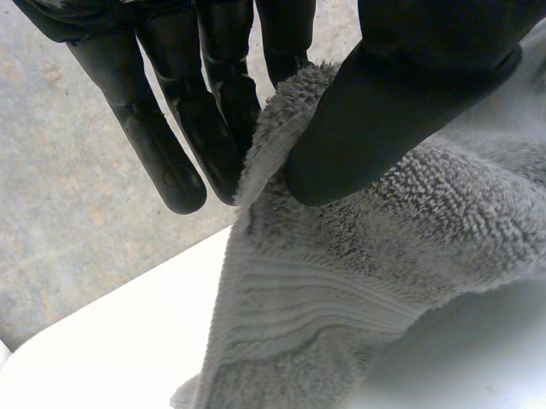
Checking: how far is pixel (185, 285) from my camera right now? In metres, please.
approx. 0.588m
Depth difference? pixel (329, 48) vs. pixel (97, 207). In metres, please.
approx. 0.133m
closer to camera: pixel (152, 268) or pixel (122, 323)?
pixel (122, 323)
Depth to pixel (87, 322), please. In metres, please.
approx. 0.596m
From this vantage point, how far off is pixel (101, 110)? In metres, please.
approx. 0.636m
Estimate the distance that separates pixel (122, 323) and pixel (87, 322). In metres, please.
approx. 0.102m
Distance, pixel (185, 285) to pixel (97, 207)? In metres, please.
approx. 0.247m
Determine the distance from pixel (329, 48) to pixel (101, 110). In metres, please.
approx. 0.524m
